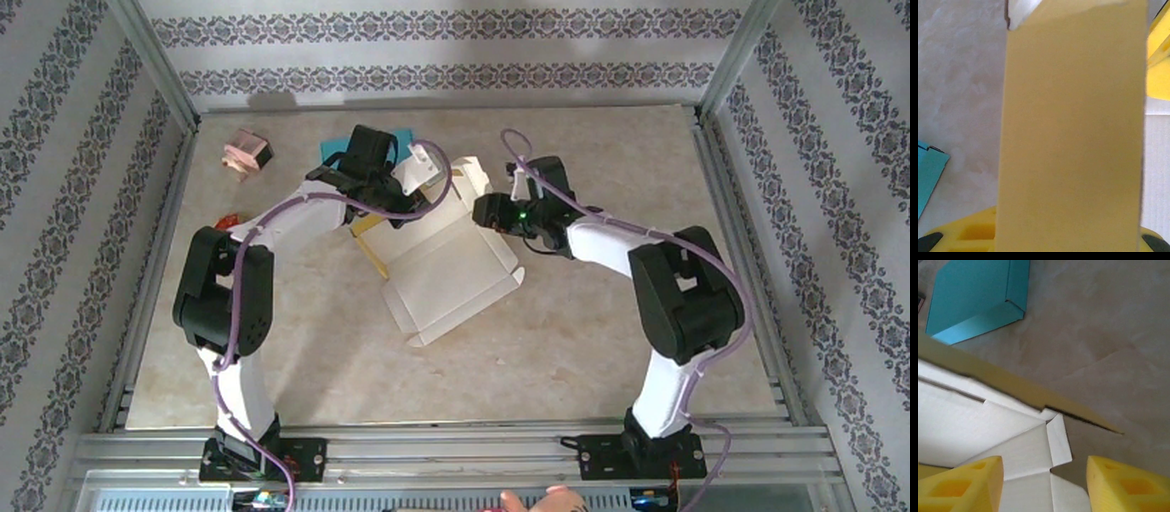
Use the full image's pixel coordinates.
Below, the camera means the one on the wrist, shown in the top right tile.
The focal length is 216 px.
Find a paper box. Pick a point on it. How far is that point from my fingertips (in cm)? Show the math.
Where the fingertips would meet: at (1042, 211), depth ≈ 9.4 cm
Paper box: at (1071, 137), depth ≈ 4.7 cm
Forward = object depth - fingertip depth = 4.7 - 9.4 = -4.7 cm
Right of the fingertips ≈ 0.6 cm
Down from the fingertips ≈ -3.3 cm
Total distance = √(forward² + right² + down²) = √((-4.7)² + 0.6² + (-3.3)²) = 5.8 cm
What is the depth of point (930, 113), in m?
0.240
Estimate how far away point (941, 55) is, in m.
0.263
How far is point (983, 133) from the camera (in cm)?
22.7
